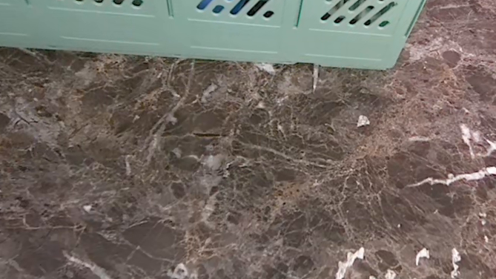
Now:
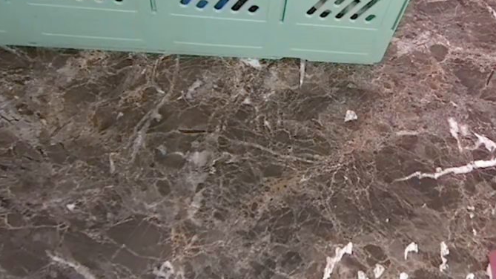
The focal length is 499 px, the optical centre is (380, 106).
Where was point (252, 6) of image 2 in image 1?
[267, 11]
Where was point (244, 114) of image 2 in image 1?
[258, 118]
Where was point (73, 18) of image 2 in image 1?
[92, 22]
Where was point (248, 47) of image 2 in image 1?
[262, 51]
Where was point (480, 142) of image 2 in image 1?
[492, 148]
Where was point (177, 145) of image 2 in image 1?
[192, 148]
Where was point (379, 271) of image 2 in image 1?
[390, 276]
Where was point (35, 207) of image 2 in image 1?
[52, 208]
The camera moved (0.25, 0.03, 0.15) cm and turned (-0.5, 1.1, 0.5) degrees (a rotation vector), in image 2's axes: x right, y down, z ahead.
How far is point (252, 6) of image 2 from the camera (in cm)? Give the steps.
Same point in image 1: (267, 11)
Lens distortion: small, but non-square pixels can throw off triangulation
Estimated depth ~ 32.4 cm
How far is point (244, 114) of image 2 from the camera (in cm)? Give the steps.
Same point in image 1: (258, 118)
Lens distortion: small
Without the rotation = (258, 118) rotated by (0.5, -1.1, -0.5) degrees = (248, 115)
Shift in x = 248 - 244 = 4 px, too small to triangulate
Estimated depth ~ 35.3 cm
